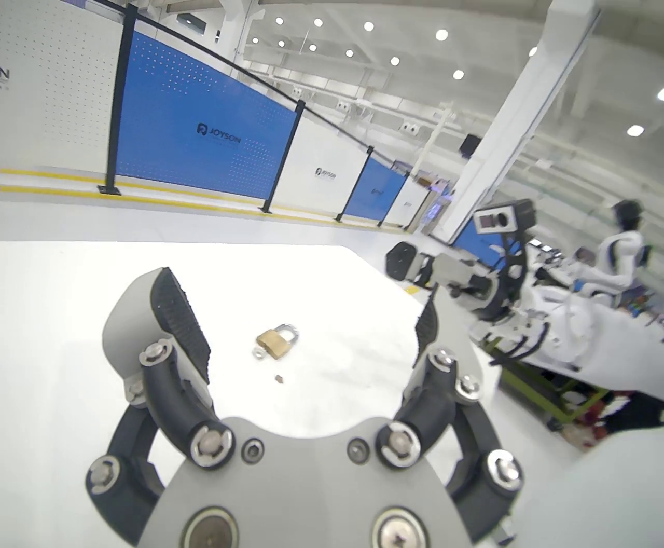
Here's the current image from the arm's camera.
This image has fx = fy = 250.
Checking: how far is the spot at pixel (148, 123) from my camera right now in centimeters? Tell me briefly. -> 166 cm, roughly.
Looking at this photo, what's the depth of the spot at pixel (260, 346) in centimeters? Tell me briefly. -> Maybe 36 cm.
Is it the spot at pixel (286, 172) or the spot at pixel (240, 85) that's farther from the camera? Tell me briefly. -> The spot at pixel (286, 172) is further.
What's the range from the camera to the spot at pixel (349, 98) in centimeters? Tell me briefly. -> Depth: 598 cm.
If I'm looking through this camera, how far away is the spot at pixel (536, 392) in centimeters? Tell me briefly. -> About 160 cm from the camera.
